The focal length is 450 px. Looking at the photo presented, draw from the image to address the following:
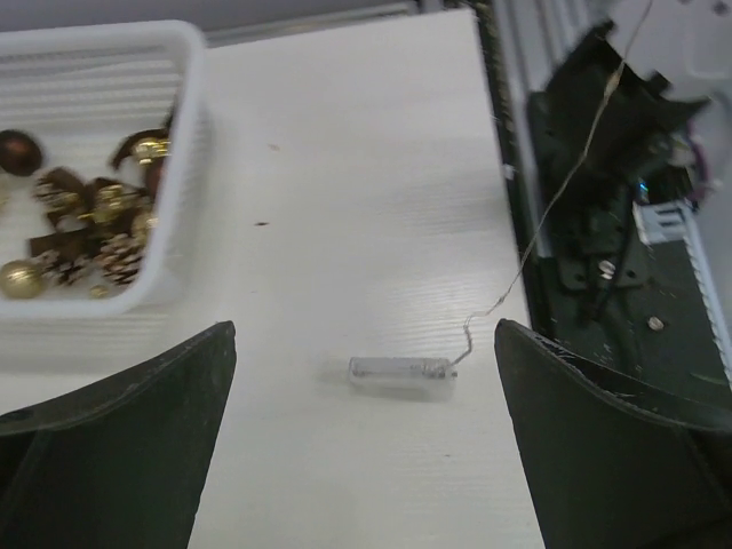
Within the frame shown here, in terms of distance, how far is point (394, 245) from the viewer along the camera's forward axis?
1.330ft

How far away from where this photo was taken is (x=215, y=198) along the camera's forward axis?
0.445 metres

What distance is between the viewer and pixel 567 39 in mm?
448

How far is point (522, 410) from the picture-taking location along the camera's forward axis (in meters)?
0.126

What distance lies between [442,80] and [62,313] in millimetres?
397

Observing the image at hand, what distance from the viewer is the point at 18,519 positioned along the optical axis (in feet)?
0.201

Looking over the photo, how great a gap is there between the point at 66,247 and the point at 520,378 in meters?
0.426

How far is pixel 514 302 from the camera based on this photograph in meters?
0.375

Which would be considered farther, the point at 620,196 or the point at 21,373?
the point at 21,373

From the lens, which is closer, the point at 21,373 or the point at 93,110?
the point at 21,373

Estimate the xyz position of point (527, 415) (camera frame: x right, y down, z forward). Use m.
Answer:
(0.043, 0.038, 0.122)

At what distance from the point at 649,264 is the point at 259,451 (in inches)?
13.93

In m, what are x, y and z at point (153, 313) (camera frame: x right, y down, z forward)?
(-0.201, 0.033, 0.413)

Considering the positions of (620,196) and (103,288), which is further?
(103,288)

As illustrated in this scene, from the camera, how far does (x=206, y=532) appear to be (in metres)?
0.347

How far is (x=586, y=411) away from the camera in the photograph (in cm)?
8.9

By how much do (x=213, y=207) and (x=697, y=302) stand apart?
0.434m
